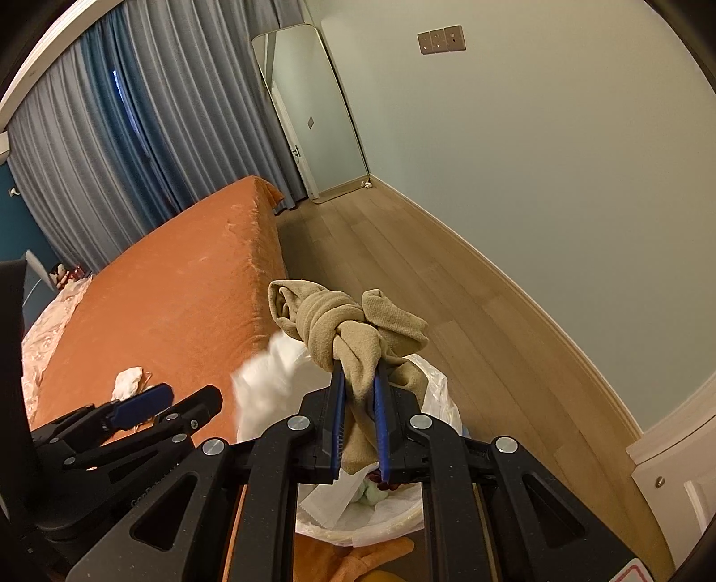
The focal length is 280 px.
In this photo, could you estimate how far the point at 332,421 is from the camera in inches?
3.26

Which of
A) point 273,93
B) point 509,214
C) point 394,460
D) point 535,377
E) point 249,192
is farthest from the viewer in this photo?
point 273,93

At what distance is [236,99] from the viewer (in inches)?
53.90

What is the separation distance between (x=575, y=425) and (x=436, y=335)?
1.881ft

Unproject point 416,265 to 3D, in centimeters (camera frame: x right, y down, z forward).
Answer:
(25.5, -15.7, 121.2)

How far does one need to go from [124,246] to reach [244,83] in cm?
158.2

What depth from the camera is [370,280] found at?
1216 mm

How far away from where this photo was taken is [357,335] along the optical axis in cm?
11.9

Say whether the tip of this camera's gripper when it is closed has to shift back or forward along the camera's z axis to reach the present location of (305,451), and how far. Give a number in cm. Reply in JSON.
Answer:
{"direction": "back", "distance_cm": 5.8}

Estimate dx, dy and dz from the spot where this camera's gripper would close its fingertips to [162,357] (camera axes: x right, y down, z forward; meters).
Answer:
(-0.429, 0.086, 0.357)

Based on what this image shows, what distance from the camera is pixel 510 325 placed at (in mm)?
871

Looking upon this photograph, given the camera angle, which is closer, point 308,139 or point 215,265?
point 215,265

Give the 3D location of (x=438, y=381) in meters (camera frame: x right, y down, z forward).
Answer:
(0.088, 0.089, 0.291)

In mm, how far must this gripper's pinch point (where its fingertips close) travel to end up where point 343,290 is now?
1090

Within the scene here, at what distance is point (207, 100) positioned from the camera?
1.299 meters

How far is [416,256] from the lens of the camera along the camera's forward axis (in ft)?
4.118

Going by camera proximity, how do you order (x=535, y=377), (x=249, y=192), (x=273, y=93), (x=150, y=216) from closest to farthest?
(x=535, y=377) → (x=249, y=192) → (x=273, y=93) → (x=150, y=216)

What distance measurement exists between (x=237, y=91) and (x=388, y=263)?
5.110 ft

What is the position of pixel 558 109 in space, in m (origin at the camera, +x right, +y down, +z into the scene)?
(0.465, -0.448, 0.400)

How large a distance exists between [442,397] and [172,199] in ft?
7.016

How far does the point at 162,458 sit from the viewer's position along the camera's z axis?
66mm

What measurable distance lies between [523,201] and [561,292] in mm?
298

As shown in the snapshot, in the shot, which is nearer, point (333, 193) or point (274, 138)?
point (274, 138)

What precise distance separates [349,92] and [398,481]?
204.3 centimetres

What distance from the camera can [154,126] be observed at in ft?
4.030

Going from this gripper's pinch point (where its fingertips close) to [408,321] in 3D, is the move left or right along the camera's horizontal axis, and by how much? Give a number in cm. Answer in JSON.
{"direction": "right", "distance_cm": 2.3}

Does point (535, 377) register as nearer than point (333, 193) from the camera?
Yes
